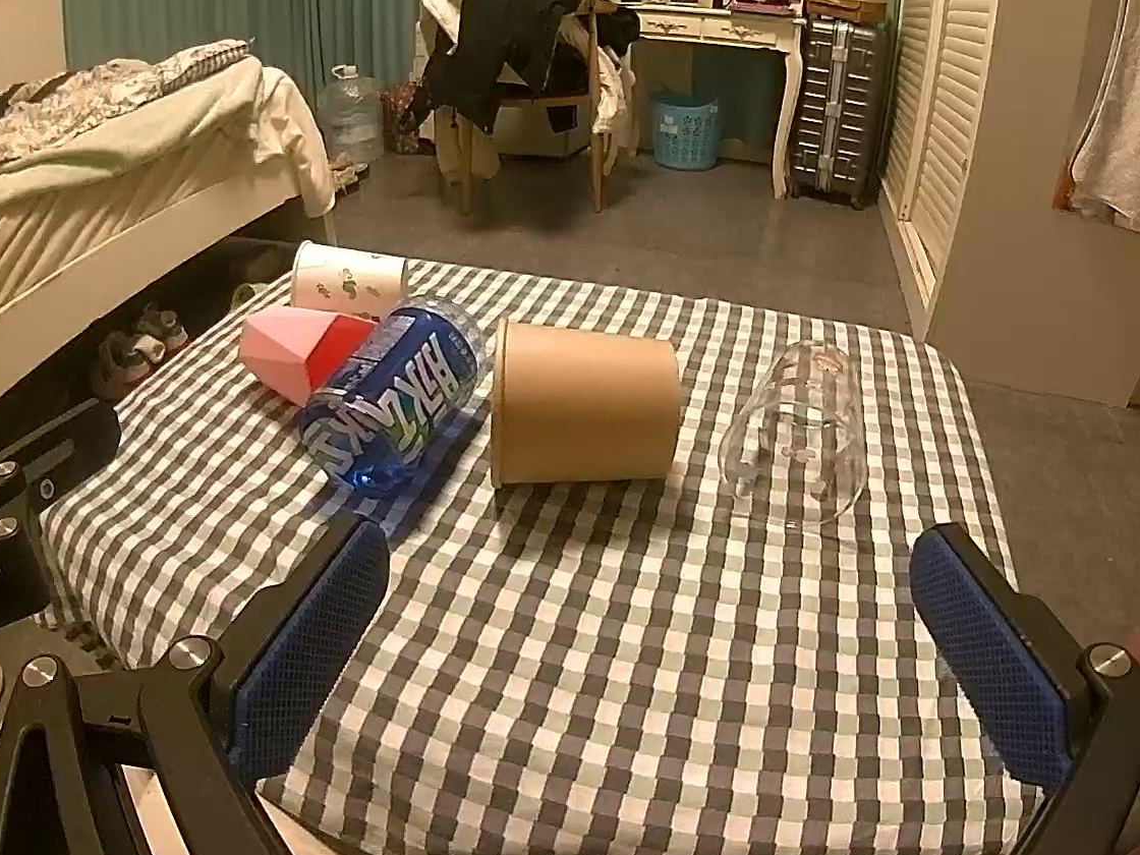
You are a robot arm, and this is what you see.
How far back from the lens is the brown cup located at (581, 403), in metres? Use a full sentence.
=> The camera is separated from the brown cup located at (581, 403) by 0.285 metres.
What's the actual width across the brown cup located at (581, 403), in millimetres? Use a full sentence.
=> From the image, the width of the brown cup located at (581, 403) is estimated at 88 millimetres.
